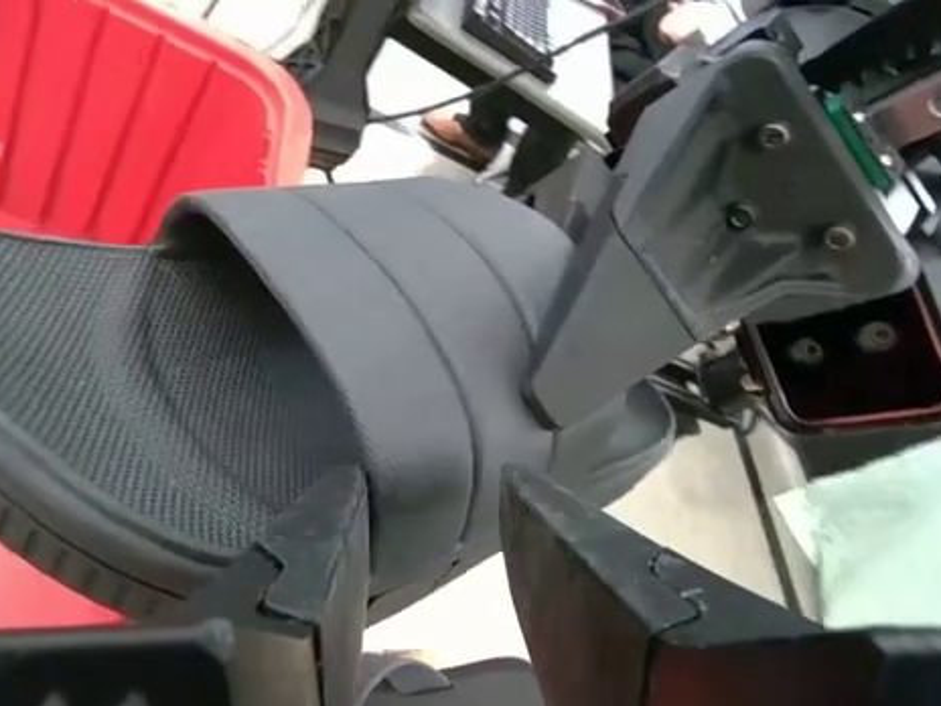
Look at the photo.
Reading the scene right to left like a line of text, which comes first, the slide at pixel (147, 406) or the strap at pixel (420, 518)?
The strap
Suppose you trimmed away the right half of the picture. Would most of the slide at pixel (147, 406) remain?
Yes
